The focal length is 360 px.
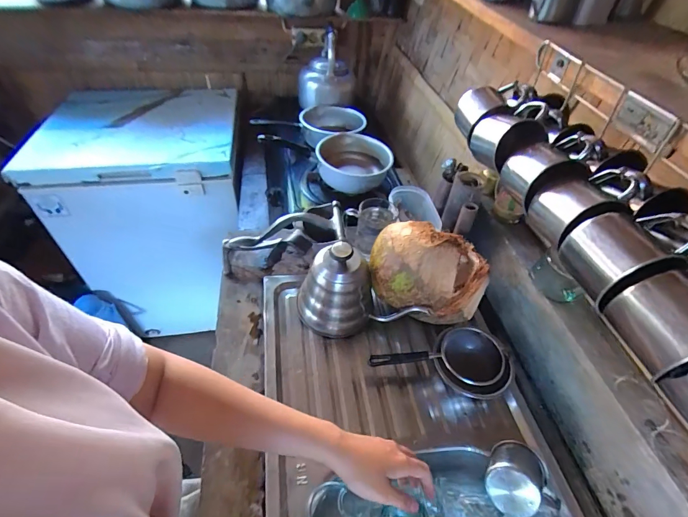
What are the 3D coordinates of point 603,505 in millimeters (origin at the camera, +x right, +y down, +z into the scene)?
(342, 325, 473)

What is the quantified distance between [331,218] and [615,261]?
0.496 metres

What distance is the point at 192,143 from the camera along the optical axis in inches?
43.20

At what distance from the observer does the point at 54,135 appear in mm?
1072

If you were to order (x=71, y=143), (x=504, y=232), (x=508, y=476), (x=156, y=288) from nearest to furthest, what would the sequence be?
1. (x=508, y=476)
2. (x=504, y=232)
3. (x=71, y=143)
4. (x=156, y=288)

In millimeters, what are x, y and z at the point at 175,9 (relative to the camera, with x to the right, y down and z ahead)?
(-586, -867, 1247)

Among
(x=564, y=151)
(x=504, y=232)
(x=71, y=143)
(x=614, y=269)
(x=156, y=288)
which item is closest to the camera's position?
(x=614, y=269)

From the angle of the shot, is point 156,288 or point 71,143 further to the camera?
point 156,288

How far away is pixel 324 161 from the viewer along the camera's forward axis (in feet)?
2.962

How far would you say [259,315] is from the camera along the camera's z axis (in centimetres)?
65.0

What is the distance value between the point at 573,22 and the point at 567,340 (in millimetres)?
447

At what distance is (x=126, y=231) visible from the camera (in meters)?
1.118

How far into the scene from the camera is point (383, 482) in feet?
1.284

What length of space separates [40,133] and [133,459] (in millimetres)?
1258

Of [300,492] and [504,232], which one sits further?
[504,232]

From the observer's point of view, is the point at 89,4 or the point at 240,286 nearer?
the point at 240,286

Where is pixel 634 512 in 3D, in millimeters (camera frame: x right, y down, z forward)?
(355, 310, 437)

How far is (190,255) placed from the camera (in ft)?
3.926

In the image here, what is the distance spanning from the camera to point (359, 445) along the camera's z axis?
16.02 inches

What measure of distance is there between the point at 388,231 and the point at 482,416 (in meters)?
0.344

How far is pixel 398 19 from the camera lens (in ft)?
4.149

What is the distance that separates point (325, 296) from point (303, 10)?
1.106 m

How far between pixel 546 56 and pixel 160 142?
1.056 meters
